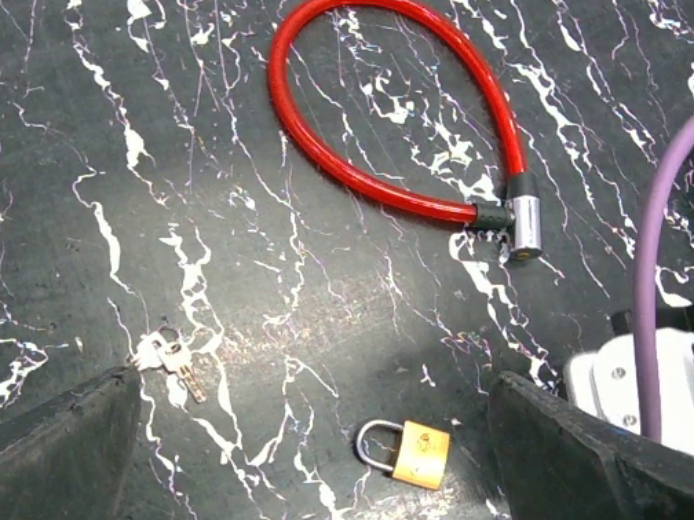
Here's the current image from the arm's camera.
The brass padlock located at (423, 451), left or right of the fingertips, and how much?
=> Best guess: 65 mm right.
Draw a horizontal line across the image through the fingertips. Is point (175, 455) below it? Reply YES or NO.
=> YES.
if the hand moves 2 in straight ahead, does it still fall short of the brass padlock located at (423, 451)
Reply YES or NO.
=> YES
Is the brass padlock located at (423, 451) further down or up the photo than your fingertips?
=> In the photo, the brass padlock located at (423, 451) appears further down.
